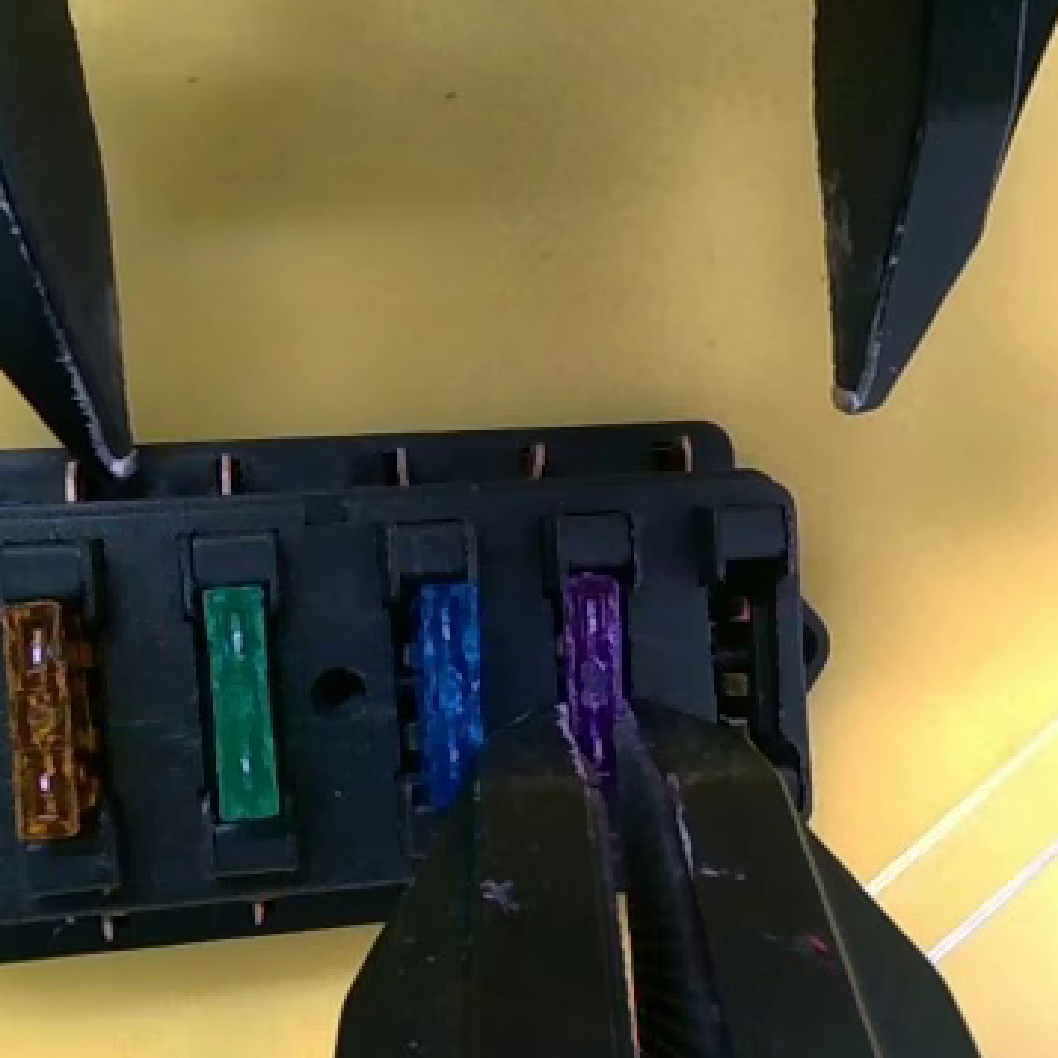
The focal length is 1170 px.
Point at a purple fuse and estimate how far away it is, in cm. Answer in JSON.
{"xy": [594, 597], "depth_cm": 10.4}
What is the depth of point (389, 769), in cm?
10.2
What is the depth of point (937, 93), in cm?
9.3
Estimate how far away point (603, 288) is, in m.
0.132
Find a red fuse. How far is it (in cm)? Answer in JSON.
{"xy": [48, 650], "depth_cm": 9.6}
